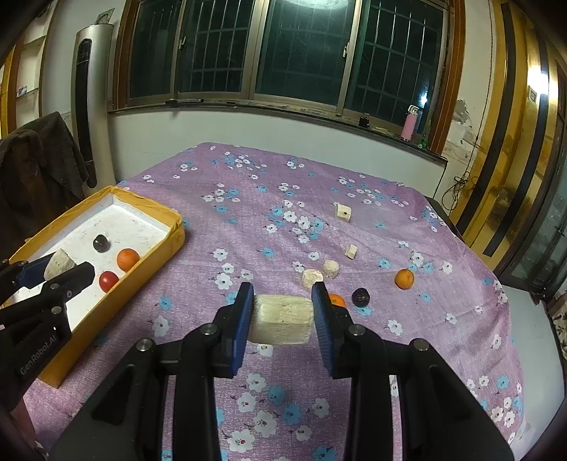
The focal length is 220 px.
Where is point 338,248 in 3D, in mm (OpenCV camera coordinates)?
(93, 24, 341)

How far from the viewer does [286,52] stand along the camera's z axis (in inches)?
40.81

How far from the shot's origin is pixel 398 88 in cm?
103.5

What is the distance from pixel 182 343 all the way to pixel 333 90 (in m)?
1.431

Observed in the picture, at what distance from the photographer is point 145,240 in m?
0.287

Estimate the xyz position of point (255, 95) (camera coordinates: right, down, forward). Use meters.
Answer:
(-0.164, -0.892, 1.196)

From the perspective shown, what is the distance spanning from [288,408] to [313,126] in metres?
1.271

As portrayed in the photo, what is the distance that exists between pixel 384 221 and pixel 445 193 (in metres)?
1.138

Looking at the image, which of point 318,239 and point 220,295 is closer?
point 220,295

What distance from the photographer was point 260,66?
1089mm

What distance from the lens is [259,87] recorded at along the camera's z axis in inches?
46.48

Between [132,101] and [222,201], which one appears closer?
[222,201]

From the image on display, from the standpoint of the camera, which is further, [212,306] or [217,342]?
[212,306]

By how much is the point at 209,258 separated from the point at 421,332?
1.008ft

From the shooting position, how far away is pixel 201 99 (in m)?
1.192

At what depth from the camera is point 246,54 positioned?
1.033 metres

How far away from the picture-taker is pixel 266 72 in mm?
1125
